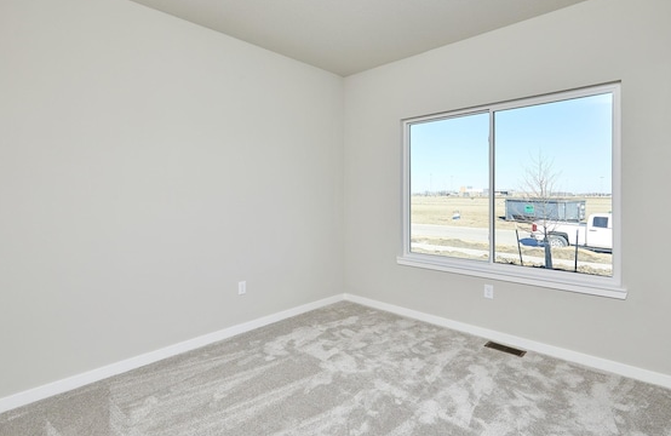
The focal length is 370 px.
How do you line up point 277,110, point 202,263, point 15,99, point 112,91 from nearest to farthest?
point 15,99
point 112,91
point 202,263
point 277,110

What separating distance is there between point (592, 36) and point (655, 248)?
157cm

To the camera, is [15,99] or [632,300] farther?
[632,300]

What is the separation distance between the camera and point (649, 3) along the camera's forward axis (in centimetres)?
255

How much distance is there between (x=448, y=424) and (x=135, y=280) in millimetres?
2315

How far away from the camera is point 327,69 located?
4.19m

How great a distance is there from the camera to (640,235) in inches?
105

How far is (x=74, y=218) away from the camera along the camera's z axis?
2450mm

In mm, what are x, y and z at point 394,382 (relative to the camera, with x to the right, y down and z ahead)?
(392, 1101, 2582)

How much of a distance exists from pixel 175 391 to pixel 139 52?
2412 mm

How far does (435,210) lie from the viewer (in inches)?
155

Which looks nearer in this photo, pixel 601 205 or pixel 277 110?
pixel 601 205

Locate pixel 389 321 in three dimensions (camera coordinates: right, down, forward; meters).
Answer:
(0.53, 1.03, 3.79)

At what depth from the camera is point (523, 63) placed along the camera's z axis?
311cm

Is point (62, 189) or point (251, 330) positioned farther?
point (251, 330)

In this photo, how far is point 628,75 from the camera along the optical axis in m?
2.67

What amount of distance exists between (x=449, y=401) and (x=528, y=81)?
252 centimetres

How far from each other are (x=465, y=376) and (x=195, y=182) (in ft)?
8.31

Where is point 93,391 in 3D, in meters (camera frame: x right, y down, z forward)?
(-1.57, 1.12, 2.42)

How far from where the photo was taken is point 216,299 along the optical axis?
129 inches

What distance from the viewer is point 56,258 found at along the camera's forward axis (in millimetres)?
2385

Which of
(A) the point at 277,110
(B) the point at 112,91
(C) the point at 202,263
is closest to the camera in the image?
(B) the point at 112,91

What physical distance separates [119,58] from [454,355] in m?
3.36
